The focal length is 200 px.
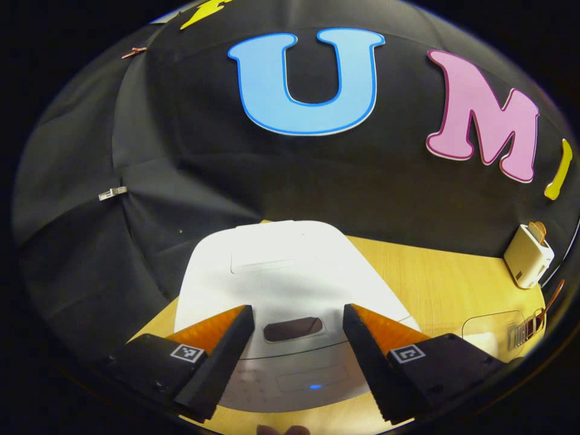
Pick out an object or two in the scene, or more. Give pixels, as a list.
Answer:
- small clip (113, 193)
- thin cable (573, 243)

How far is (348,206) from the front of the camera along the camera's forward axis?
1.596 feet

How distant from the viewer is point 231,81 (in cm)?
32.9

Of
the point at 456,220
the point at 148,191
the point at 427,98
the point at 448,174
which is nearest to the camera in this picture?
the point at 427,98

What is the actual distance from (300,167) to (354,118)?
0.612 ft

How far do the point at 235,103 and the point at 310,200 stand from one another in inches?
13.66

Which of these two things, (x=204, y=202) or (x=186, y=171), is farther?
(x=204, y=202)

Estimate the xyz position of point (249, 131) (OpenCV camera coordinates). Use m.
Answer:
(-0.099, -0.234, 0.416)

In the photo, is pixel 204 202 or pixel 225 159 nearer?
pixel 225 159

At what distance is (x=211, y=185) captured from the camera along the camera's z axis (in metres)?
0.597

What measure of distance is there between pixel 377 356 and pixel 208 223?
2.365 ft

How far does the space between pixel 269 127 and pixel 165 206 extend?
503mm

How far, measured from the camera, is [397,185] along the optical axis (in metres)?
0.388

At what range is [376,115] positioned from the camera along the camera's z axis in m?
0.298

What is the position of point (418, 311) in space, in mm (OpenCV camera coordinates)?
(298, 248, 326)

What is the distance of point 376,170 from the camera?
1.255 ft

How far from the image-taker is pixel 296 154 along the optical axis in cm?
42.5

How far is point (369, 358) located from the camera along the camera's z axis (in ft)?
0.245
